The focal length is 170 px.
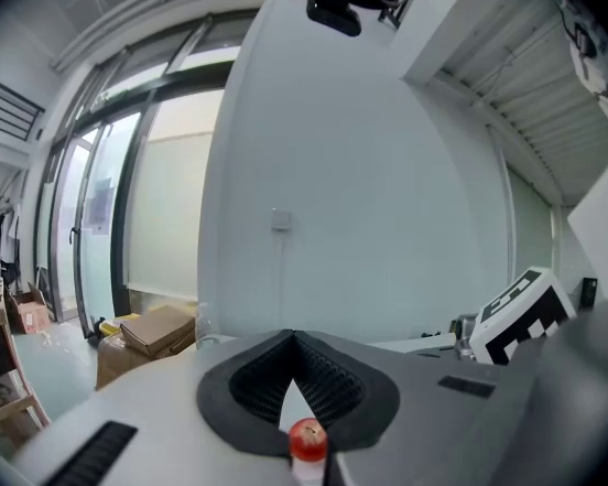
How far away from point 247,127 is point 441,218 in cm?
113.1

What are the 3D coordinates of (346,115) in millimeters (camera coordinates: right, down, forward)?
(235, -680, 761)

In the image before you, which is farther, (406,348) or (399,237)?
(399,237)

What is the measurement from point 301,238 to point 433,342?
29.91 inches

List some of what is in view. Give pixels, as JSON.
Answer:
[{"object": "apple", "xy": [308, 441]}]

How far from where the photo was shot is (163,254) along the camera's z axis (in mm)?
941

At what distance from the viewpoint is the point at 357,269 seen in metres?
0.731

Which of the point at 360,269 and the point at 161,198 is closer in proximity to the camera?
the point at 360,269

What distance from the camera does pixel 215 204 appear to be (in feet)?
2.180

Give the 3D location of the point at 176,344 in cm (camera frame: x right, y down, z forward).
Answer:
(-46.3, 37.4, 45.2)

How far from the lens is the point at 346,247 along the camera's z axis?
2.398 feet

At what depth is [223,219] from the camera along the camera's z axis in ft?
2.230

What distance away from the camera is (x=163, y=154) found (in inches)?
38.07

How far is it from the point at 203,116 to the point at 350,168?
124.0cm

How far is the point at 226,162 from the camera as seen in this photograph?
688 millimetres

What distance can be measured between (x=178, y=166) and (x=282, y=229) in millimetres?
997

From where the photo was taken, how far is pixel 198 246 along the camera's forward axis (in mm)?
645

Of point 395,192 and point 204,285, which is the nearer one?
point 204,285
